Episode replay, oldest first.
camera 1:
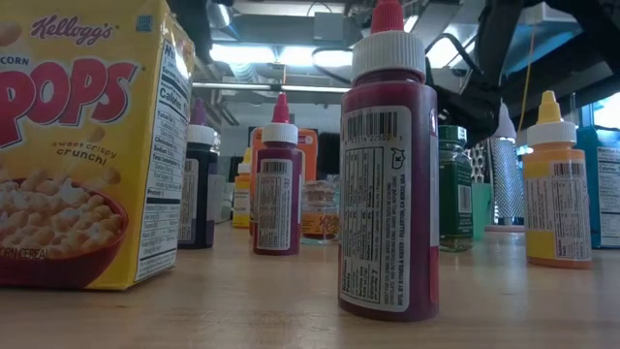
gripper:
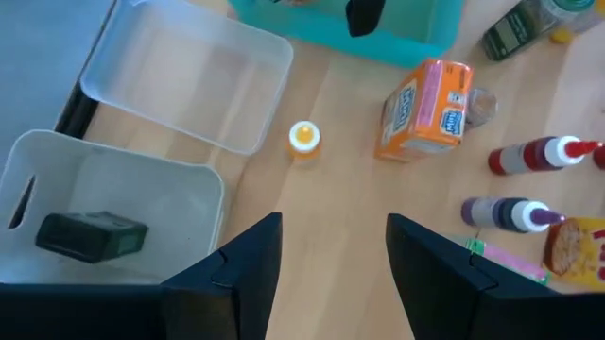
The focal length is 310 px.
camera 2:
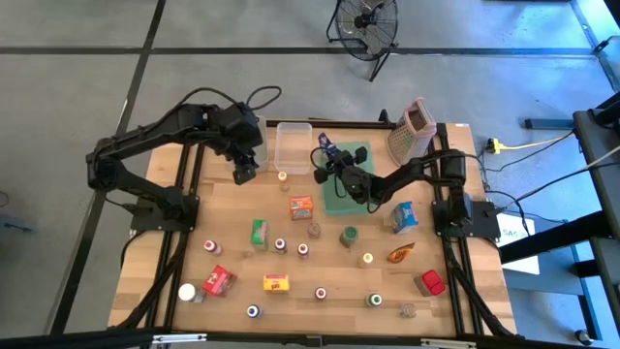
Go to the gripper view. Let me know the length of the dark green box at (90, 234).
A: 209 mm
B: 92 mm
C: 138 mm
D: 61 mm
B: 92 mm
